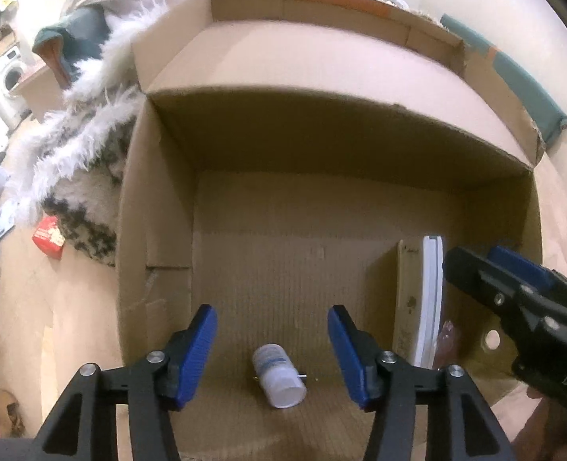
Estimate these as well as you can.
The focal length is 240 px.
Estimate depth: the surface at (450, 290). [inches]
About 7.8 in.

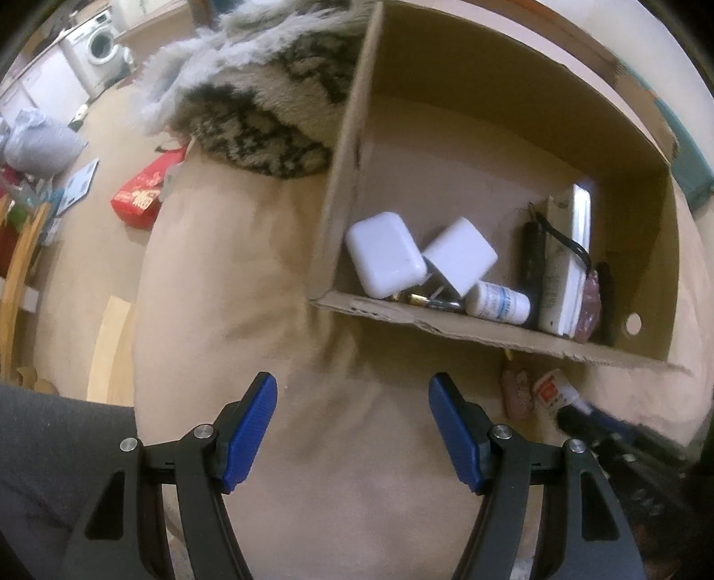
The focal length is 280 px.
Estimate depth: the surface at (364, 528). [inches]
About 5.4 in.

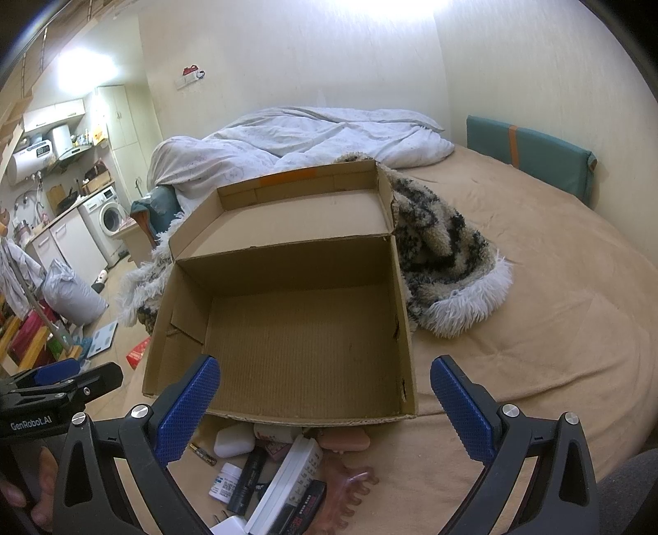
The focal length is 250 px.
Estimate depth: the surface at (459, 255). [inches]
About 13.5 in.

